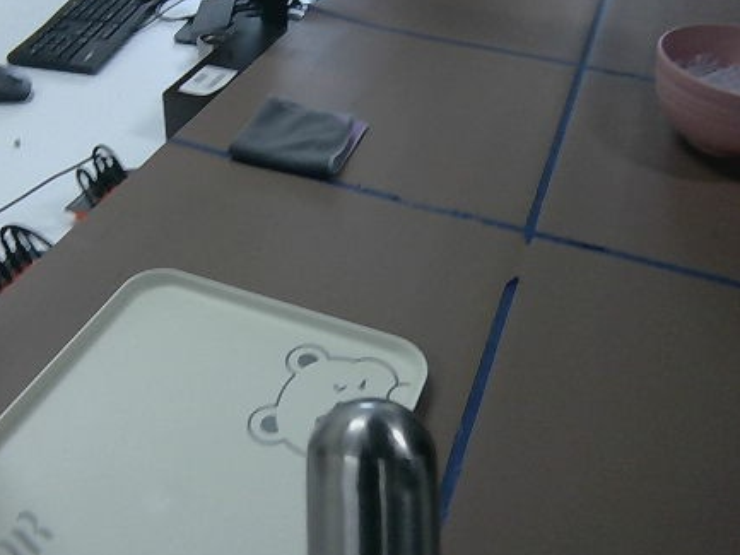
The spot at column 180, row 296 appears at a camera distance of 0.673m.
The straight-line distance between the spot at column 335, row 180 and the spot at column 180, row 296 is 0.234m.
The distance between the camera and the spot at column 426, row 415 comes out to 0.595m.
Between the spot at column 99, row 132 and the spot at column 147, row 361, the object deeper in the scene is the spot at column 99, row 132.
